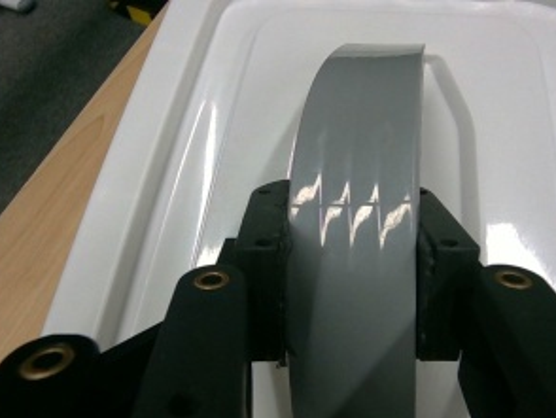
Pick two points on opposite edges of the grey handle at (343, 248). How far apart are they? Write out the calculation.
Actual size ≈ 2.6 cm
Edge pixels: (292, 247), (413, 250)
Size in pixels = sqrt((413 - 292)^2 + (250 - 247)^2) = 121 px
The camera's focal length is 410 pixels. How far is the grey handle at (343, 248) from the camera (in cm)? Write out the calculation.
Depth = focal length * actual size / size in pixels = 410 * 2.6 / 121 = 8.8 cm
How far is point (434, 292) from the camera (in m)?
0.083
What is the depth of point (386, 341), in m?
0.083
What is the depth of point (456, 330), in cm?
8.5
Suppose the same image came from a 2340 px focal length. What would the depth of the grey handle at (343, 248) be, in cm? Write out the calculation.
Depth = focal length * actual size / size in pixels = 2340 * 2.6 / 121 = 50.3 cm
